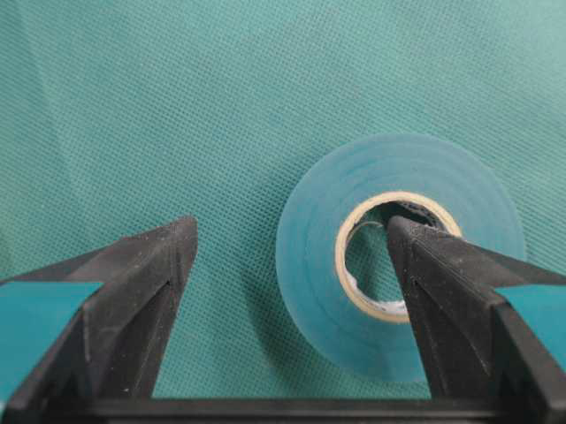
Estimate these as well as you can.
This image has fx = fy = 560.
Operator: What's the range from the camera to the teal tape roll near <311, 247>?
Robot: 16.3cm
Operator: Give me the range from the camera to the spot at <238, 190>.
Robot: 18.2cm
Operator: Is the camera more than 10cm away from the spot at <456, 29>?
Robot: yes
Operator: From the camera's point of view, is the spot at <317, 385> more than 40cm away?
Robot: no
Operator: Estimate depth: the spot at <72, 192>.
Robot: 18.3cm
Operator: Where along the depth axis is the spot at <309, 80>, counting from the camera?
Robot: 18.3cm
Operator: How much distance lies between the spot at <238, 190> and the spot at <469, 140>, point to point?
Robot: 7.5cm
